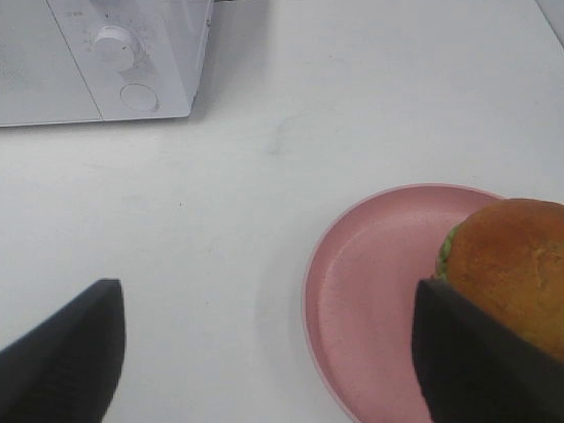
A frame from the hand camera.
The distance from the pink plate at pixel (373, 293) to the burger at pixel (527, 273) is 12.5 cm.
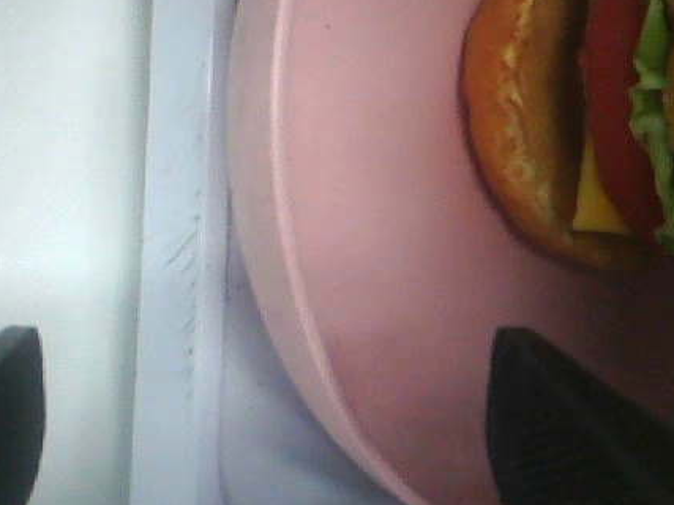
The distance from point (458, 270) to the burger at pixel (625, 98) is 6.6 cm.
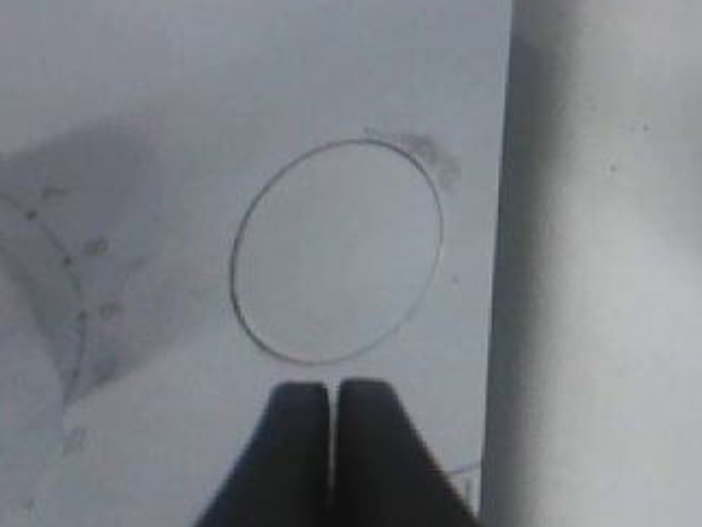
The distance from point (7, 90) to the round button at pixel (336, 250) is 5.4 cm.
